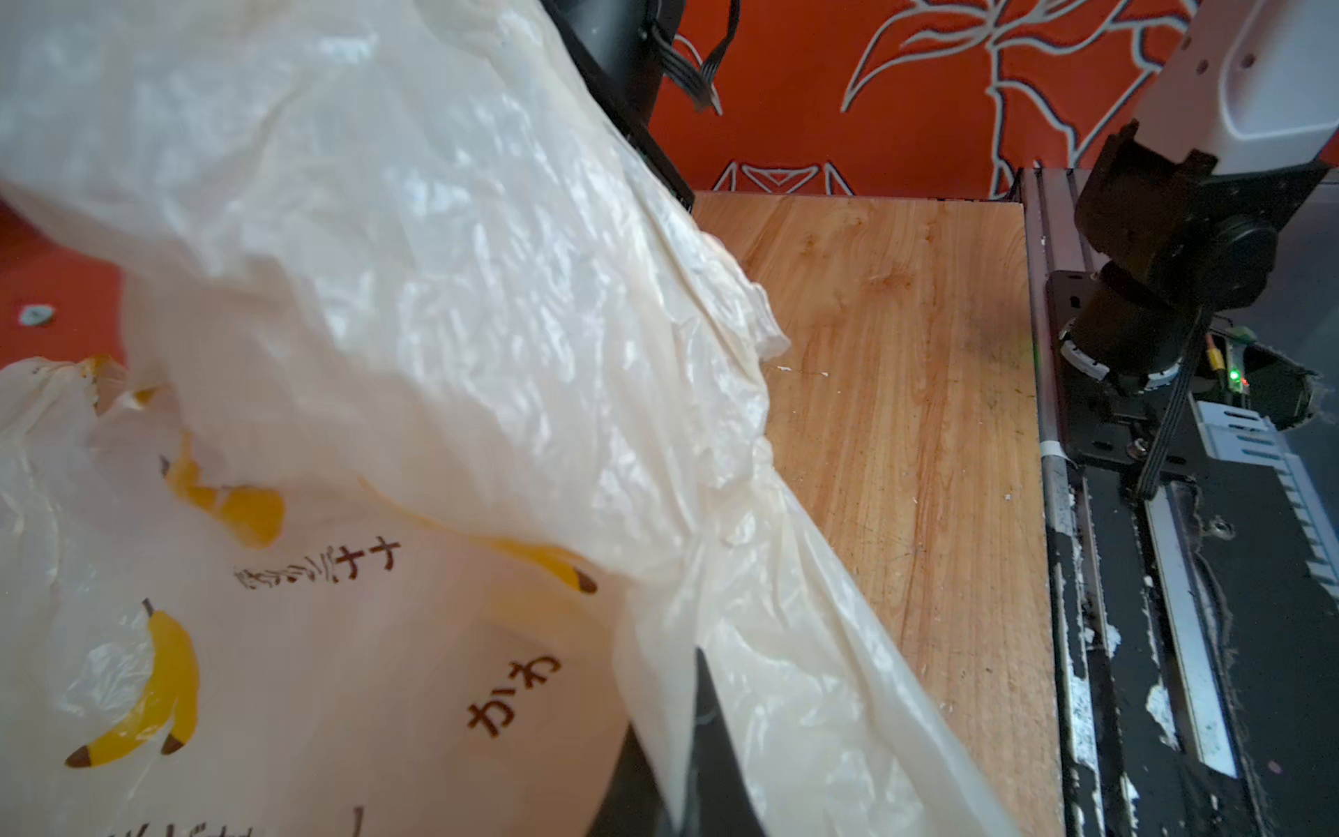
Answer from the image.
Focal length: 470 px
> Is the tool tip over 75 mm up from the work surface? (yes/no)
yes
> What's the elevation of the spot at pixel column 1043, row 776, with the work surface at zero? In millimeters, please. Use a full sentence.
The spot at pixel column 1043, row 776 is 0 mm above the work surface.
